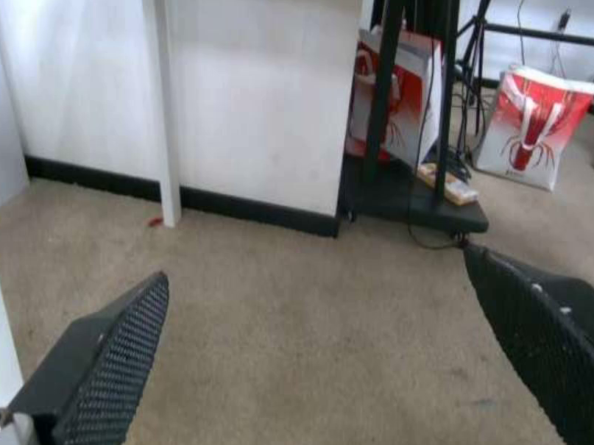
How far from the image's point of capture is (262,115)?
879 mm

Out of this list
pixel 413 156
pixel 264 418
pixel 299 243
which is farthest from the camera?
pixel 413 156

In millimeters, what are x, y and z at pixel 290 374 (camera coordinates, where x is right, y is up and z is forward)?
(-11, -205, 631)

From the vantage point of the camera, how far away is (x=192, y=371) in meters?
0.610

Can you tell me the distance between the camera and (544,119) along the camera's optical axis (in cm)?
131.4

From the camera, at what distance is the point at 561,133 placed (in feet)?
4.323

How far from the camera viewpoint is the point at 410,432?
0.578 metres

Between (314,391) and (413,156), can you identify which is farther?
(413,156)

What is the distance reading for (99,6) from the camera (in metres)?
0.832

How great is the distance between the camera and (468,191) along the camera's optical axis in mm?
1049

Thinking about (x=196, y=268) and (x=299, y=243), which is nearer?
(x=196, y=268)

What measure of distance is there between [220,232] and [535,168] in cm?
120.9

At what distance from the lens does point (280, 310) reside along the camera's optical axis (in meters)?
0.747

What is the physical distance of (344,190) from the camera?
1.017 m

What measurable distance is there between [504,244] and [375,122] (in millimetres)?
486

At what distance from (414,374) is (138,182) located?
789 mm

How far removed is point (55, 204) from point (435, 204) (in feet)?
3.419

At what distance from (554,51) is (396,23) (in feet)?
7.568

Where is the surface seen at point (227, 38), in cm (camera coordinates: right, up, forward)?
(-15.7, 31.5, 82.3)

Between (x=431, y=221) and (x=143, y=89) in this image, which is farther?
(x=431, y=221)

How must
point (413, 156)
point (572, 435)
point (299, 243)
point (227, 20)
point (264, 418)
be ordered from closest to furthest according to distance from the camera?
1. point (572, 435)
2. point (264, 418)
3. point (227, 20)
4. point (299, 243)
5. point (413, 156)

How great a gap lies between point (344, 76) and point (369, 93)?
0.240 meters

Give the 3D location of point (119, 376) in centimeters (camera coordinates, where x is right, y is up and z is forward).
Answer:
(-4.4, -2.9, 8.5)
